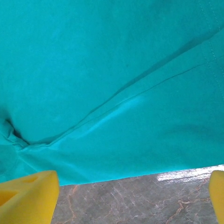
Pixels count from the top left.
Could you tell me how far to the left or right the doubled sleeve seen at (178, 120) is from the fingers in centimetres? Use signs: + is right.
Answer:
+4.4
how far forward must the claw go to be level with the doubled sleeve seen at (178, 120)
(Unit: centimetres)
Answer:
8.8
